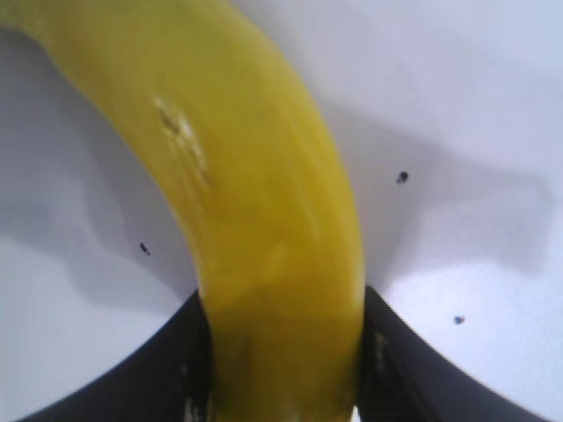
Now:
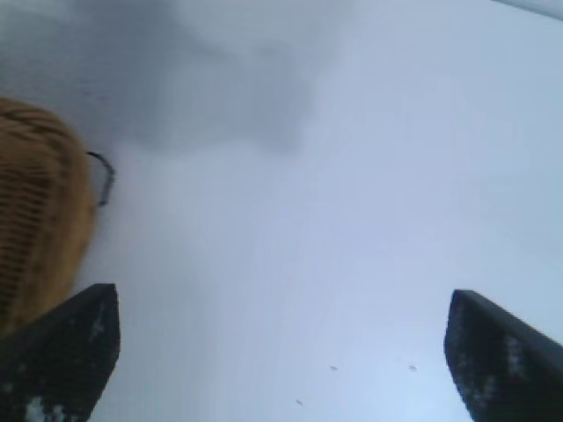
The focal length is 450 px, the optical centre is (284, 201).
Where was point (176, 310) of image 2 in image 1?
out of view
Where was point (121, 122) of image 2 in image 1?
out of view
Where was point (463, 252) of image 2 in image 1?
out of view
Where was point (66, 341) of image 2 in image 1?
on the gripper
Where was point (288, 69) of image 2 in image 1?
out of view
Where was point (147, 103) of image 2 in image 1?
out of view
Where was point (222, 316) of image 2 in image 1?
out of view
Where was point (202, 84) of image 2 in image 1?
out of view
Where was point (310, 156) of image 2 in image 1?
out of view
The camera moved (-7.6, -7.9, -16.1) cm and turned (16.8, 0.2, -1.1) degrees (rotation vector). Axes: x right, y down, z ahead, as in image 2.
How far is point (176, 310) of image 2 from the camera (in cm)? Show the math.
Same point in image 1: out of view, so can't triangulate
Depth by eye ≈ 29.1 cm
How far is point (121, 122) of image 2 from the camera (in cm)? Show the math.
Same point in image 1: out of view, so can't triangulate
Depth by eye ≈ 29.4 cm
